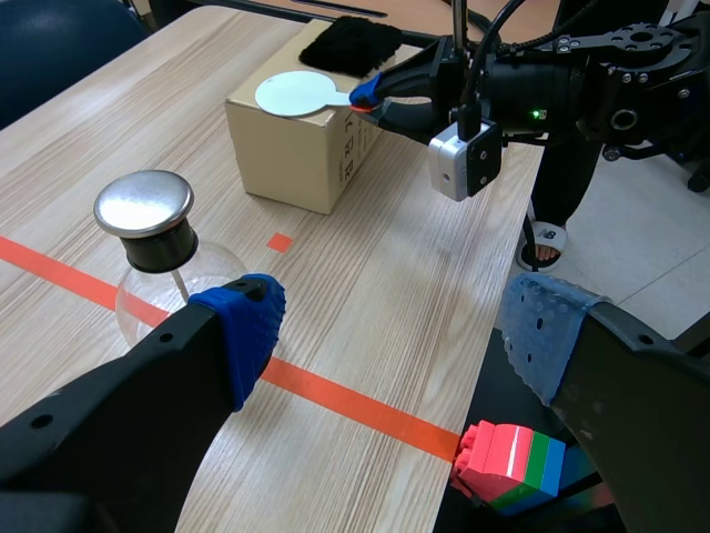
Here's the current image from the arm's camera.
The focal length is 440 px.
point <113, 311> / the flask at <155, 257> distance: 16 cm
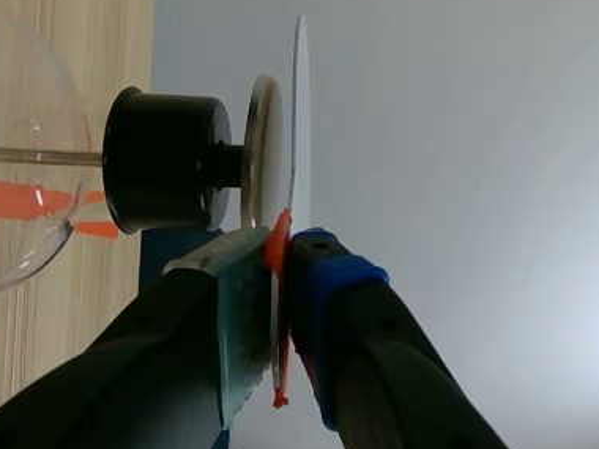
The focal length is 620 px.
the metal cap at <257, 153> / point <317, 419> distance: 231 cm
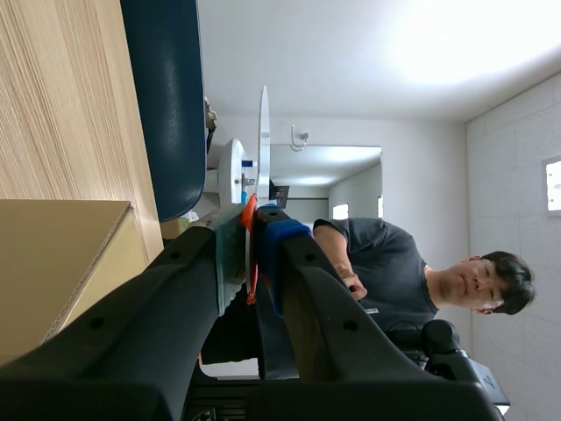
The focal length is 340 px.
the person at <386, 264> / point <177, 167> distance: 75 cm
